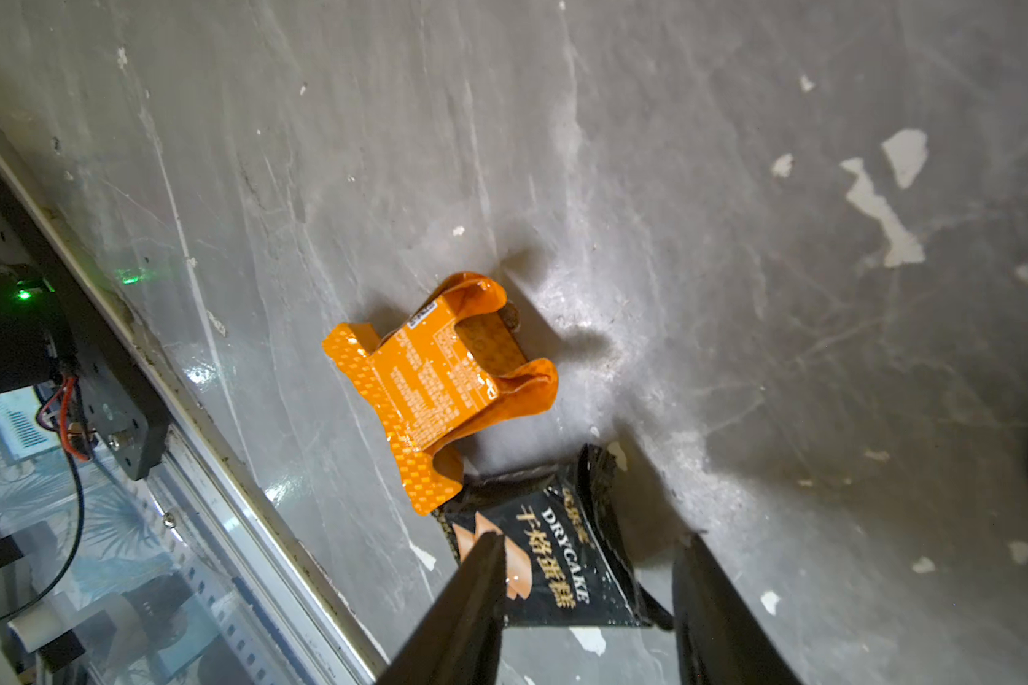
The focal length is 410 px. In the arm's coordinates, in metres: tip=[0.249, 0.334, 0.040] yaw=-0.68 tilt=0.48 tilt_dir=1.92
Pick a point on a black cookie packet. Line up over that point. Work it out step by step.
Black cookie packet: pixel (556, 557)
Going straight down, the gripper lands at: (615, 486)
Offset right in the image ≈ -0.014 m
Offset up in the image ≈ -0.019 m
Image right, in the arm's axes = (cos(yaw), sin(yaw)) = (cos(-0.68), sin(-0.68)) = (0.778, -0.629)
Image up, in the arm's axes = (-sin(yaw), cos(yaw)) = (0.629, 0.778)
Move = offset right × image right + offset up × image up = -0.014 × (0.778, -0.629) + (-0.019) × (0.629, 0.778) = (-0.023, -0.006) m
Goal = tip + move = (0.249, 0.334) + (-0.023, -0.006) = (0.226, 0.328) m
Distance to move = √((-0.023)² + (-0.006)²) = 0.024 m
Already lined up (within 0.02 m)? 0.024 ≥ 0.02, so no
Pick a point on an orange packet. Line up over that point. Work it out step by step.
Orange packet: pixel (432, 376)
Going straight down, the gripper lands at: (615, 486)
Offset right in the image ≈ -0.052 m
Offset up in the image ≈ 0.028 m
Image right, in the arm's axes = (cos(yaw), sin(yaw)) = (cos(-0.68), sin(-0.68)) = (0.778, -0.629)
Image up, in the arm's axes = (-sin(yaw), cos(yaw)) = (0.629, 0.778)
Move = offset right × image right + offset up × image up = -0.052 × (0.778, -0.629) + 0.028 × (0.629, 0.778) = (-0.023, 0.054) m
Goal = tip + move = (0.249, 0.334) + (-0.023, 0.054) = (0.226, 0.388) m
Distance to move = √((-0.023)² + 0.054²) = 0.059 m
Already lined up (within 0.02 m)? 0.059 ≥ 0.02, so no
